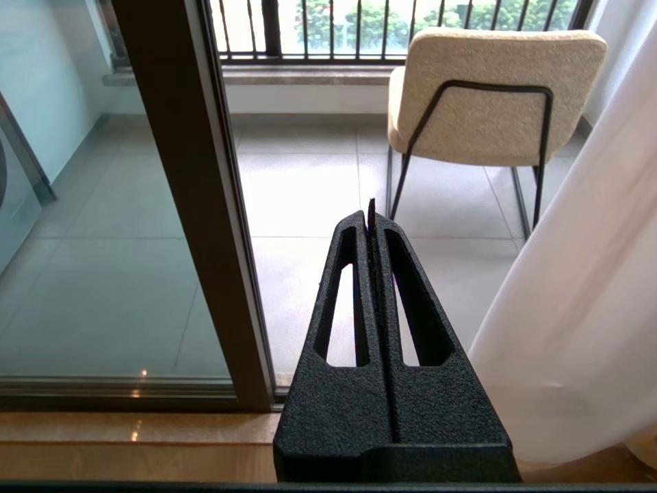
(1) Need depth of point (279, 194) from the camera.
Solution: It's roughly 191.7 centimetres from the lens.
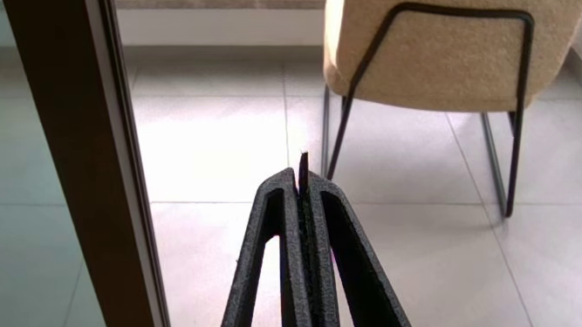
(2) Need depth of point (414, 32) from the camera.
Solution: It's roughly 132.4 centimetres from the lens.
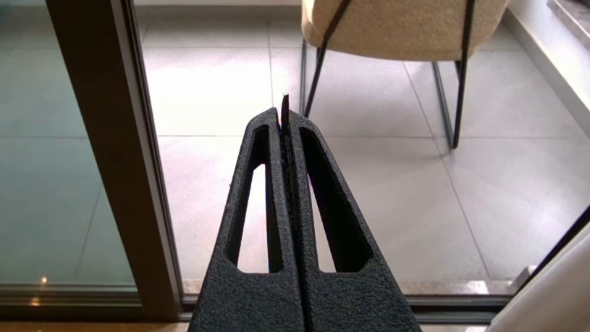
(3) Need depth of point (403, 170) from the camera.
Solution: It's roughly 163.5 centimetres from the lens.
